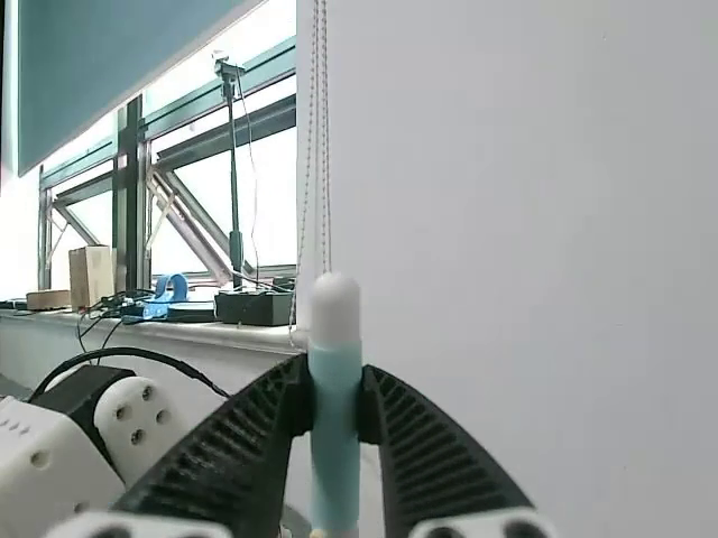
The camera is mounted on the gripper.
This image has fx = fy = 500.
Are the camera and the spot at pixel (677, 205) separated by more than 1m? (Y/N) N.
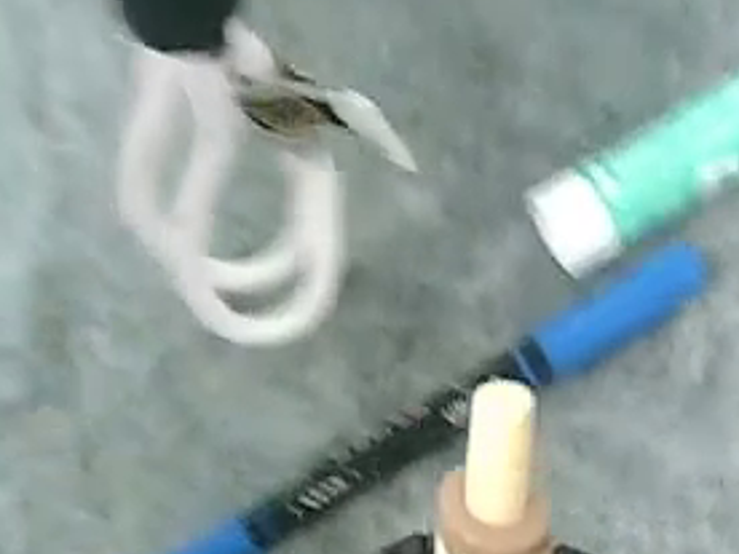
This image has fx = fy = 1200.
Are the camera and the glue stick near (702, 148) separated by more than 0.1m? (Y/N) Y.
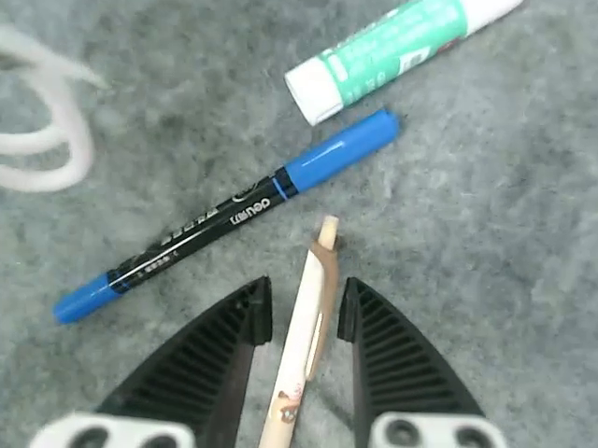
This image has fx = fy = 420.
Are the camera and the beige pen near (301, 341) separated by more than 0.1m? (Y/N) Y.
